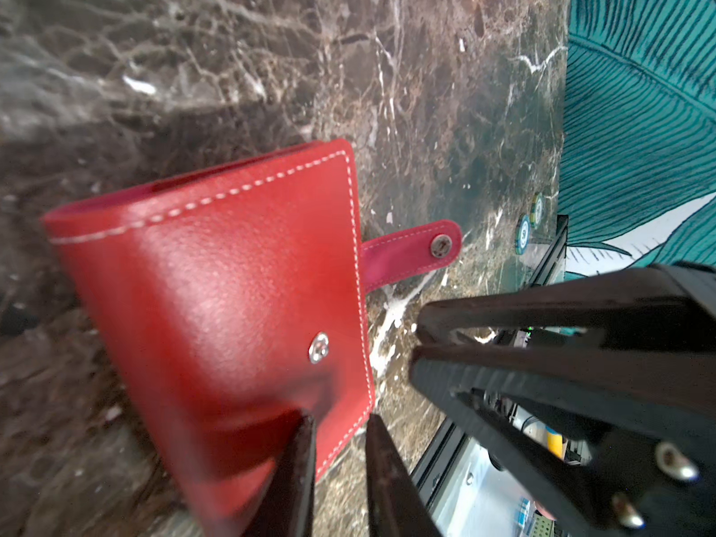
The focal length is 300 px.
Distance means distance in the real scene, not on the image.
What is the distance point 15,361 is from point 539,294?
0.474 feet

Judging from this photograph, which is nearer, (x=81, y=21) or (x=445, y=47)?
(x=81, y=21)

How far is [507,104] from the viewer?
9.87 inches

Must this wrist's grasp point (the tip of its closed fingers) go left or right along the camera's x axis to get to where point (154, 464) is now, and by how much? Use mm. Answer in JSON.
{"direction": "left", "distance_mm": 48}

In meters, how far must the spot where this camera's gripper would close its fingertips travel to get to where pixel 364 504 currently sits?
0.098

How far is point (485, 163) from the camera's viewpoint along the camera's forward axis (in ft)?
0.755

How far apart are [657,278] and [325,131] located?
0.402 ft

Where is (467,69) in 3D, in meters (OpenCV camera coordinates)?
(0.067, -0.116, 0.188)

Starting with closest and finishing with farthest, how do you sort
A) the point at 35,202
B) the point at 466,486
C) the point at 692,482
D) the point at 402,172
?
the point at 35,202
the point at 692,482
the point at 402,172
the point at 466,486

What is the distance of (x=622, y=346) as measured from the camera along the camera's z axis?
0.109m

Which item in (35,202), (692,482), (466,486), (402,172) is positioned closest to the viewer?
(35,202)

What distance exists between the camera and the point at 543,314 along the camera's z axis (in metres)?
0.109

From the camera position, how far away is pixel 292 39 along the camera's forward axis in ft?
0.306

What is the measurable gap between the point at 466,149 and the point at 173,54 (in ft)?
0.584

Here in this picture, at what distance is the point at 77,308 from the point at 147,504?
0.054 metres

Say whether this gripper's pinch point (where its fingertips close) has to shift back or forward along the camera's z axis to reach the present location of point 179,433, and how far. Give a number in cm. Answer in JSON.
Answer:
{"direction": "back", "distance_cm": 3.0}

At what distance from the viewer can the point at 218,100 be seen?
3.10 inches

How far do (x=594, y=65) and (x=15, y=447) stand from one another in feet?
2.060

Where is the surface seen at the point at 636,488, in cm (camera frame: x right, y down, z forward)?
(7.6, 5.6, 9.0)

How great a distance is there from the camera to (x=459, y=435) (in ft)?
0.854

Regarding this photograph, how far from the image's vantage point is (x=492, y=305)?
113mm

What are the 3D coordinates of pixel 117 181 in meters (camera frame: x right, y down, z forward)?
(-0.055, -0.019, 0.064)

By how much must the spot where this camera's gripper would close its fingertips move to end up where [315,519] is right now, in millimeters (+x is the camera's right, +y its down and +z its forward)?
(-12, 55, 39)

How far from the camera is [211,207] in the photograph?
58 millimetres

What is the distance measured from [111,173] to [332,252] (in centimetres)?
5.5

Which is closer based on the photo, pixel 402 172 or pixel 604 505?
pixel 604 505

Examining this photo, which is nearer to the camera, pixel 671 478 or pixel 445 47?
pixel 671 478
